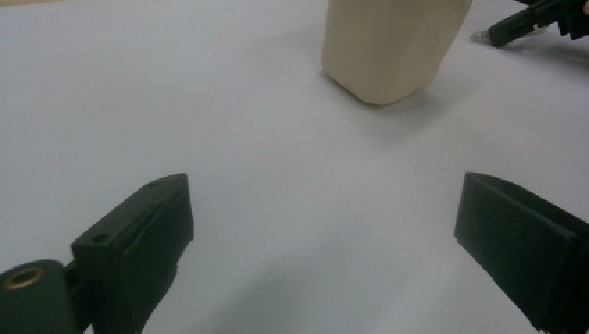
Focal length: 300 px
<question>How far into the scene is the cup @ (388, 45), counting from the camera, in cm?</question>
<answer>around 20.1 cm</answer>
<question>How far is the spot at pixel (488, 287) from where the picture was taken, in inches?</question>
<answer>around 6.0 in</answer>
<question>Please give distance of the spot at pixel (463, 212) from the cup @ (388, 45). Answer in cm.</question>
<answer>around 14.8 cm</answer>
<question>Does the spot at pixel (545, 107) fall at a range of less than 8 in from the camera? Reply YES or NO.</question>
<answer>NO</answer>
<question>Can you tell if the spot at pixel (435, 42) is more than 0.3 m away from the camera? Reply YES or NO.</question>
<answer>NO</answer>
